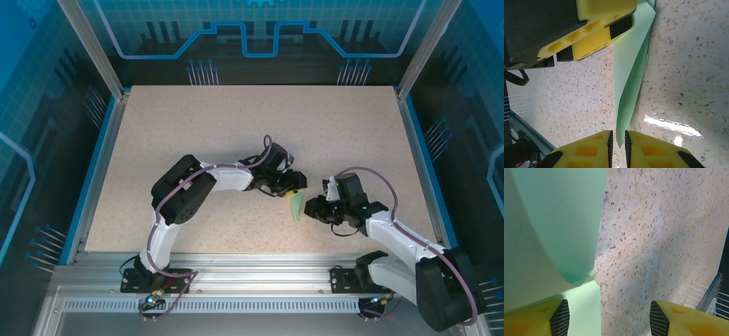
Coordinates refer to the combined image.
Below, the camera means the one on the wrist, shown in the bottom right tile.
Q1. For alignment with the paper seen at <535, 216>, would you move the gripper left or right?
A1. Left

